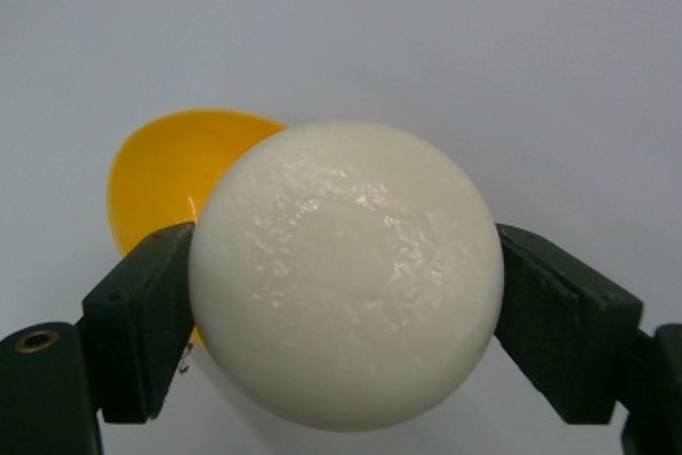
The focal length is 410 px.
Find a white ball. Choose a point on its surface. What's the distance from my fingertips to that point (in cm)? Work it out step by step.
Where the fingertips would meet: pixel (338, 251), depth: about 11.2 cm
White ball: pixel (347, 253), depth: about 7.7 cm
Ahead = object depth - fingertip depth = 7.7 - 11.2 = -3.5 cm
Right of the fingertips: about -0.1 cm
Down from the fingertips: about -0.2 cm
Total distance = sqrt(ahead^2 + right^2 + down^2) = sqrt((-3.5)^2 + (-0.1)^2 + (-0.2)^2) = 3.5 cm
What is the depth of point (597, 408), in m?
0.070
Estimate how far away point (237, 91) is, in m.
0.222
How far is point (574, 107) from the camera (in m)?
0.194
